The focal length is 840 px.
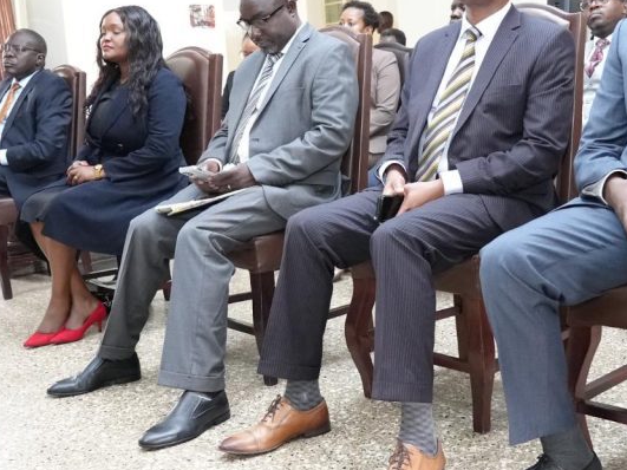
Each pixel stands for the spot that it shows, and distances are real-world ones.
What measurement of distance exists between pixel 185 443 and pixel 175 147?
45.0 inches

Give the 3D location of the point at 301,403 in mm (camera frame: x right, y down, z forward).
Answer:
(-26, 401, 2015)

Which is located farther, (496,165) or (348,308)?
(348,308)

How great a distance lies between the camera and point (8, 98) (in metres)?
3.83

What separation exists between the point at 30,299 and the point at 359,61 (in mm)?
2120

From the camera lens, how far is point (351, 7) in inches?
170

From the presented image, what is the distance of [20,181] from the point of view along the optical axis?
352 cm

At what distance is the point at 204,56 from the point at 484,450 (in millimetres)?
1727

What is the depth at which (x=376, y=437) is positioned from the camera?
6.66 ft

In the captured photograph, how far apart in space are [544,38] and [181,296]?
110cm

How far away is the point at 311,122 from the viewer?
242 cm

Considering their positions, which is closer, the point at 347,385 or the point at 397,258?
the point at 397,258

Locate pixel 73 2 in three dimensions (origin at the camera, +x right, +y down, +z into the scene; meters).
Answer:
(-1.27, -1.23, 4.55)

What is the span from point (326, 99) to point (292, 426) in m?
0.90

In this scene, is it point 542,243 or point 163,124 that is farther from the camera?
point 163,124

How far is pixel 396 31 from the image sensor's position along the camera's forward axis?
17.2ft

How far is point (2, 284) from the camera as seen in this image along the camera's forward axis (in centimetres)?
381

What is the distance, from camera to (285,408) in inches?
79.1

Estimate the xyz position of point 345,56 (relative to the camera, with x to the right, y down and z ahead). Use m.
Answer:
(0.09, -0.51, 2.39)

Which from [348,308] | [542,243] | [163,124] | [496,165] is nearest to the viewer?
[542,243]

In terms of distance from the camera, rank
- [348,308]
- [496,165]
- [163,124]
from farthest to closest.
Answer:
1. [163,124]
2. [348,308]
3. [496,165]

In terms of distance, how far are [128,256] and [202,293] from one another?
13.0 inches

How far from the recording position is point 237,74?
2681 mm
